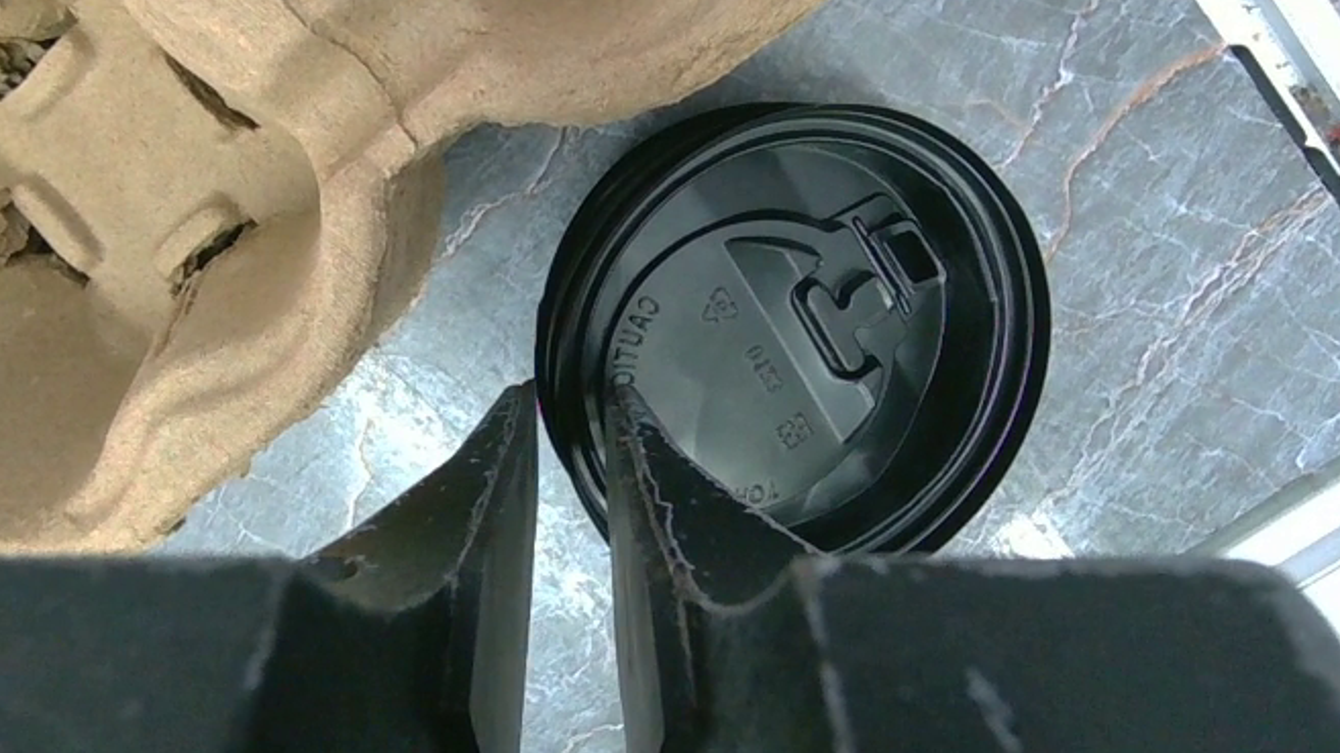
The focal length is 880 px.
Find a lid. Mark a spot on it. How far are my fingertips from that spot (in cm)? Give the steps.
Where the fingertips would meet: pixel (569, 402), depth ~ 15.0 cm
Lid: pixel (796, 280), depth ~ 16.8 cm
Ahead = object depth - fingertip depth = 16.8 - 15.0 = 1.8 cm
Right of the fingertips ~ 4.3 cm
Down from the fingertips ~ -2.1 cm
Total distance = sqrt(ahead**2 + right**2 + down**2) = sqrt(1.8**2 + 4.3**2 + (-2.1)**2) = 5.1 cm
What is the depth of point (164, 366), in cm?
12.8
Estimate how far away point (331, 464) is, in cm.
21.2
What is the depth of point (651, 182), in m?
0.16
